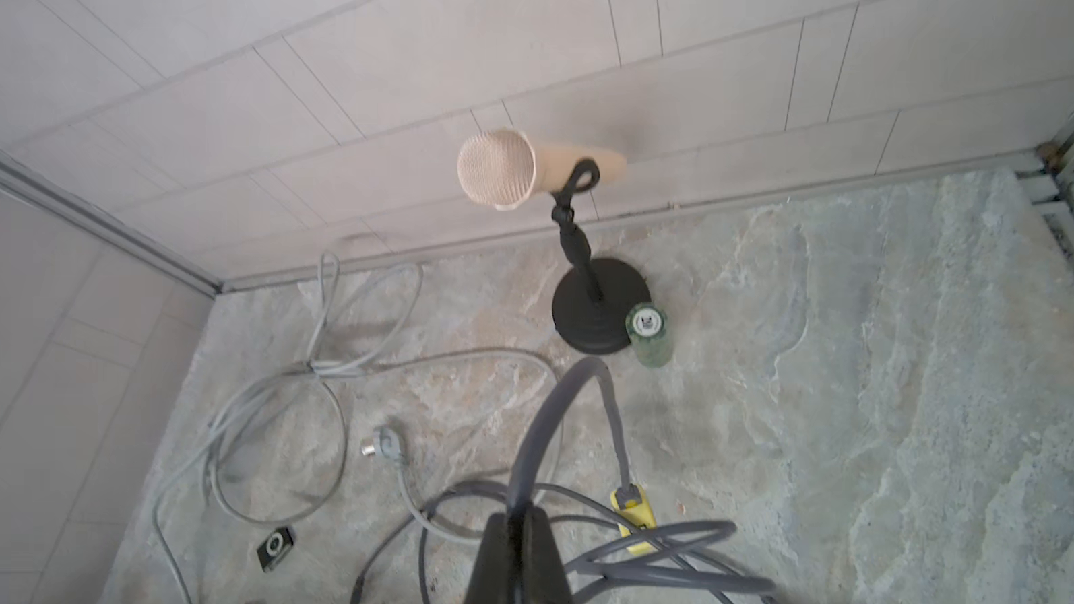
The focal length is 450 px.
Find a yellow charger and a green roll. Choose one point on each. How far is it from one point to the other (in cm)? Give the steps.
Yellow charger: at (634, 508), depth ~ 43.4 cm
Green roll: at (647, 320), depth ~ 45.3 cm
Offset in the image plane ~ 16.6 cm
Depth offset = 45.3 - 43.4 = 1.9 cm
Distance = sqrt(offset in the image plane**2 + depth offset**2) = sqrt(16.6**2 + 1.9**2) = 16.7 cm
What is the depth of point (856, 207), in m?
0.492
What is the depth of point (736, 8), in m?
0.378
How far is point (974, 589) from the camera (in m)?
0.335
